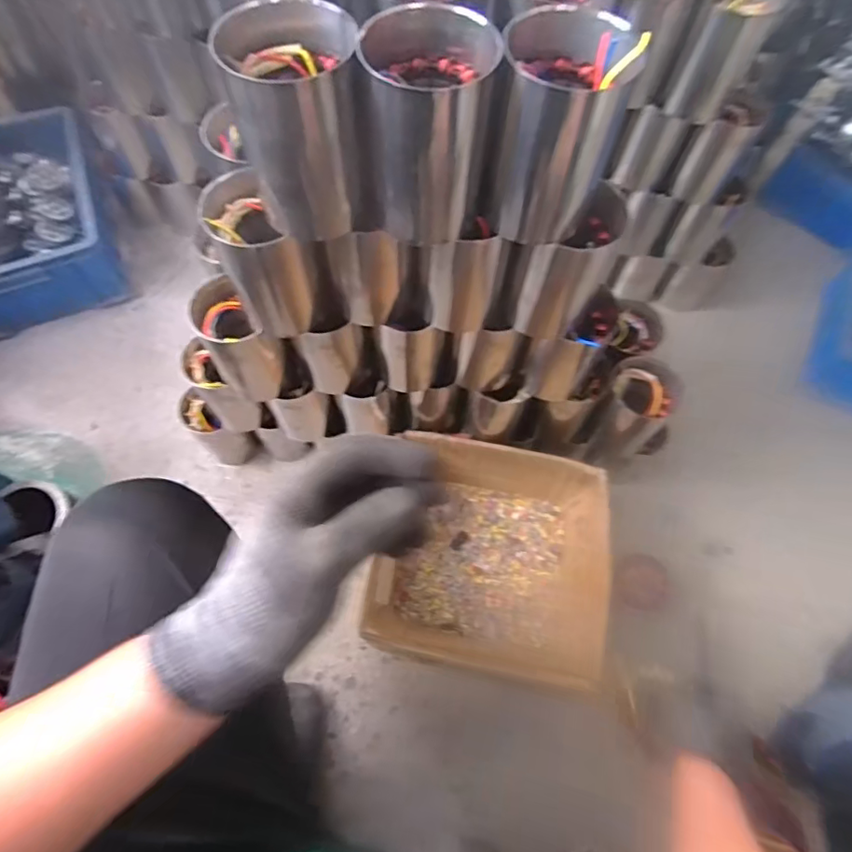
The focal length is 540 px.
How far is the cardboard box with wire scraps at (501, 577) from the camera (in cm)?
77.9
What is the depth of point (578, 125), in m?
0.372
